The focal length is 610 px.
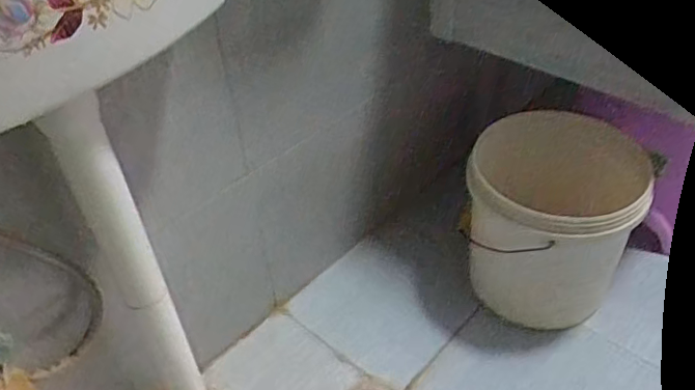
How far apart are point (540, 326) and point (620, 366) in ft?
0.432

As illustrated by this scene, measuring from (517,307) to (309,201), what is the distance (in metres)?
0.383

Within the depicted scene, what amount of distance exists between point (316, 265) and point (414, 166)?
257 mm

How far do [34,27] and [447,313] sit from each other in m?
0.784

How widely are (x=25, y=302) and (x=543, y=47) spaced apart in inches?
31.81

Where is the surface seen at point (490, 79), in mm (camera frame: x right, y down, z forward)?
(232, -188, 987)

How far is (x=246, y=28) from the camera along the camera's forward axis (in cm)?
71.4

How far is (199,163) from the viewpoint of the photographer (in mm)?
833

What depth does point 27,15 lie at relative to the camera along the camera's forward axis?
1.458ft

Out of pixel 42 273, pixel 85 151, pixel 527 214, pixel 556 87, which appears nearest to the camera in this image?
pixel 85 151

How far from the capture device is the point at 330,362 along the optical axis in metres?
0.973

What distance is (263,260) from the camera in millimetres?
1051

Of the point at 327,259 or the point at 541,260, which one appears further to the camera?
the point at 327,259

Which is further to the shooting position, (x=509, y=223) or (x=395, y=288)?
(x=395, y=288)

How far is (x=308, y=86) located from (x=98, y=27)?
1.530ft

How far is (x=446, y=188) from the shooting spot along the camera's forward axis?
3.694 feet

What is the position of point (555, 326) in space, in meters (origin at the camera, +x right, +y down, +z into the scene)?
(0.344, 0.217, 1.005)

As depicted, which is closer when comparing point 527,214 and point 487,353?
point 527,214

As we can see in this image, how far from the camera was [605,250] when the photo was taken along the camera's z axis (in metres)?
0.888

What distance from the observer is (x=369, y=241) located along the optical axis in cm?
115.6

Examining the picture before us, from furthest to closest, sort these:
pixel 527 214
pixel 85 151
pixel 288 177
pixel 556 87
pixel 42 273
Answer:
pixel 556 87, pixel 288 177, pixel 527 214, pixel 42 273, pixel 85 151

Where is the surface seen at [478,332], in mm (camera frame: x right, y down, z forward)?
(218, 228, 1009)

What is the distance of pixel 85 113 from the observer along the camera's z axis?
548 mm
